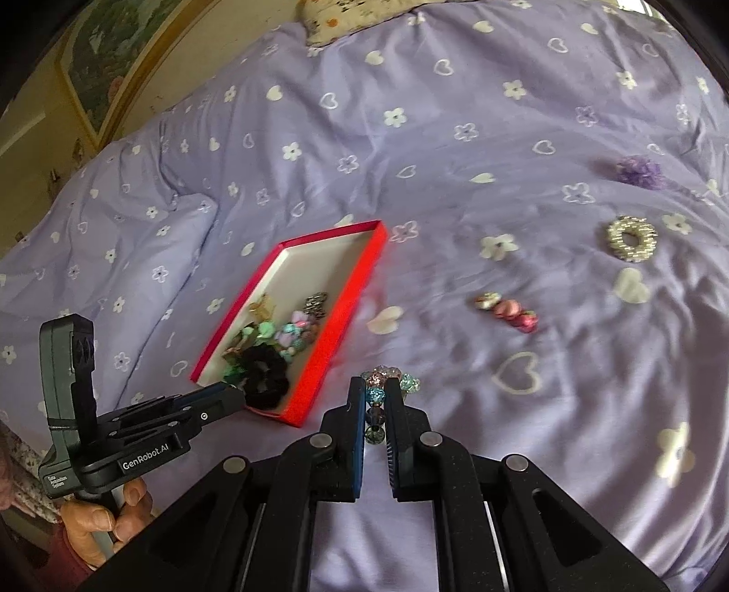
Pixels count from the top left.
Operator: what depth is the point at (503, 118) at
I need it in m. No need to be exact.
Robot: About 0.39 metres
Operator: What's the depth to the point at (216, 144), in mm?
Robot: About 604 millimetres
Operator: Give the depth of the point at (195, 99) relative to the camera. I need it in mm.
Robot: About 586 millimetres
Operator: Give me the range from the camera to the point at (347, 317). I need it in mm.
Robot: About 302 millimetres
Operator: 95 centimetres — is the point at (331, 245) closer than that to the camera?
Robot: Yes
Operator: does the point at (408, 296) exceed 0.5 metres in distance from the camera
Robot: No
